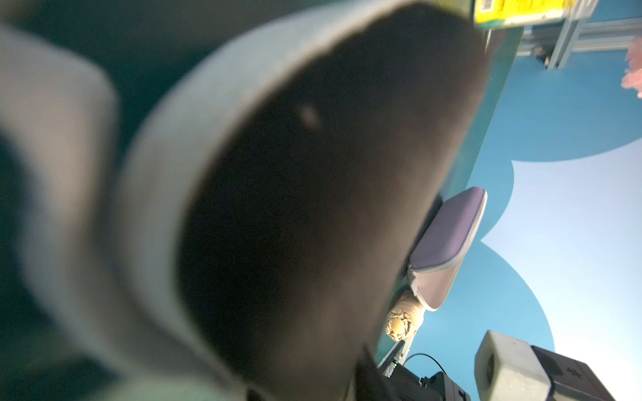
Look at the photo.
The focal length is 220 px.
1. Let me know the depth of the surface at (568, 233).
About 20.5 in.
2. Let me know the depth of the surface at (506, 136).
About 22.7 in.
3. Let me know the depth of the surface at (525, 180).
About 22.1 in.
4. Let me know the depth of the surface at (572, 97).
About 20.0 in.
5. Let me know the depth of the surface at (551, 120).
About 20.8 in.
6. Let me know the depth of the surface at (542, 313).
About 21.8 in.
